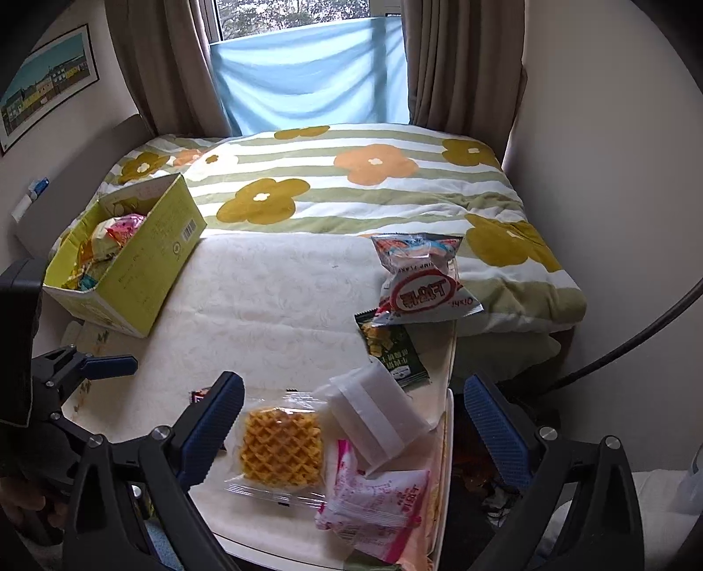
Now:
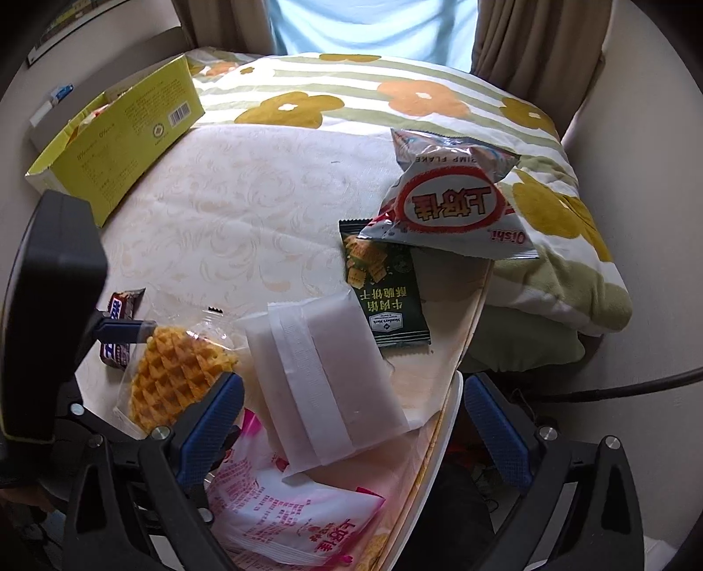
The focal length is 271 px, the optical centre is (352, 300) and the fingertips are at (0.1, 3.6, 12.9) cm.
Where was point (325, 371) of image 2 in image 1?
[378, 407]
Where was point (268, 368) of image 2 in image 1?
[344, 414]
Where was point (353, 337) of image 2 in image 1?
[387, 385]
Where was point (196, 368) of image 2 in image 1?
[294, 428]
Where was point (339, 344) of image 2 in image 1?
[381, 391]
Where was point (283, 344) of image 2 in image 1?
[351, 398]
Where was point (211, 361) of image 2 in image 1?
[303, 421]
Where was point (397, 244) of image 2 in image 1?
[396, 324]
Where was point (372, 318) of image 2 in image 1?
[392, 372]
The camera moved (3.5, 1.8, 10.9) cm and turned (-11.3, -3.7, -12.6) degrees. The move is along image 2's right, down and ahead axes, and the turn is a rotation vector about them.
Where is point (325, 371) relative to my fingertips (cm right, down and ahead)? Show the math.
Match in image 1: (378, 407)
Lens distortion: small
Without the rotation = (378, 407) rotated by (11.3, 3.7, 12.6) degrees = (377, 354)
Shift in x = 377 - 325 = 52 px
Pixels from centre = 377 - 352 = 25 px
Depth = (focal length * move right - pixels from centre * move ahead) / shift = (271 * 3.5 - 25 * 10.9) / 52 = (948.5 - 272.5) / 52 = 676 / 52 = 13.0 cm
Right of the camera = (x - centre x) * depth / focal length = (325 - 352) * 13.0 / 271 = -1.3 cm
Down from the camera = (y - centre y) * depth / focal length = (371 - 300) * 13.0 / 271 = 3.4 cm
Offset = (right, down, depth) - fingertips = (-1.3, 3.4, 13.0) - (0.1, 3.6, 12.9) = (-1.4, -0.2, 0.1) cm
If I closed now, would that point be between the fingertips? yes
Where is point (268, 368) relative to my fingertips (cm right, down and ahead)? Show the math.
Match in image 1: (344, 414)
Lens distortion: small
Without the rotation = (344, 414) rotated by (11.3, 3.7, 12.6) degrees = (344, 353)
Shift in x = 344 - 268 = 76 px
Pixels from centre = 344 - 352 = -8 px
Depth = (focal length * move right - pixels from centre * move ahead) / shift = (271 * 3.5 - (-8) * 10.9) / 76 = (948.5 - (-87.2)) / 76 = 1035.7 / 76 = 13.6 cm
Right of the camera: about -4.5 cm
Down from the camera: about 3.7 cm
Offset = (right, down, depth) - fingertips = (-4.5, 3.7, 13.6) - (0.1, 3.6, 12.9) = (-4.6, 0.1, 0.7) cm
If I closed now, would that point be between the fingertips? maybe
